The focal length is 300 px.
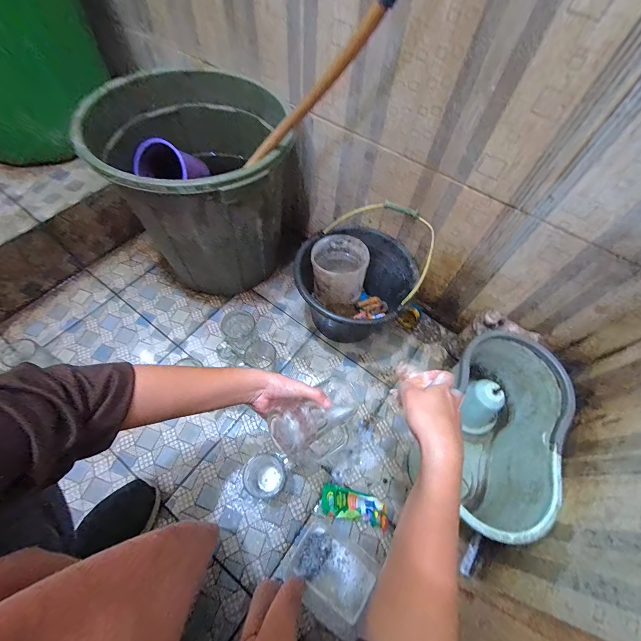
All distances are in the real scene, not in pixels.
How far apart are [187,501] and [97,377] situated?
43.2 centimetres

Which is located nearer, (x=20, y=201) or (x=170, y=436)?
(x=170, y=436)

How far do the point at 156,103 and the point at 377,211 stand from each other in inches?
21.89

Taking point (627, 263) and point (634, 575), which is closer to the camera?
point (634, 575)

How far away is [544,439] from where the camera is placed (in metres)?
0.559

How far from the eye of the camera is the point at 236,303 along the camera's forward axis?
2.805 ft

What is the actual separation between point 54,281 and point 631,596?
4.032ft

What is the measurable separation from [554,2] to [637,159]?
0.733 feet

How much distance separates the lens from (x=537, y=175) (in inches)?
19.18

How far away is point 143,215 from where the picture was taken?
0.875 meters

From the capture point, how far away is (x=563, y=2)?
0.352 meters

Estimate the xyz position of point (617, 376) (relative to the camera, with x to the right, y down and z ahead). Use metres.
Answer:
(0.548, 0.104, 0.563)

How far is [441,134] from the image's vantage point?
1.738ft

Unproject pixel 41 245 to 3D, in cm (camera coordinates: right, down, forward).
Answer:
(-68.8, -18.6, 75.2)

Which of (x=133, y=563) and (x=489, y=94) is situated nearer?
(x=133, y=563)

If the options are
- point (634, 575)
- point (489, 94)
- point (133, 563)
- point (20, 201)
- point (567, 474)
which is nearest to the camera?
point (133, 563)

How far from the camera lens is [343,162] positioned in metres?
0.696

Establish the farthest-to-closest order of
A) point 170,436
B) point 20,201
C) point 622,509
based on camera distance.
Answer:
point 20,201, point 170,436, point 622,509

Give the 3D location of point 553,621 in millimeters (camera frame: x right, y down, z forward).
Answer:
(204, 264, 268)

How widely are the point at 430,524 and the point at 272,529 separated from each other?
0.446m

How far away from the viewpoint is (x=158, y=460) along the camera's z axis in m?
0.647

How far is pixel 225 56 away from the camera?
68.5cm

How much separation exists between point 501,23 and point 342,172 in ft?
1.229
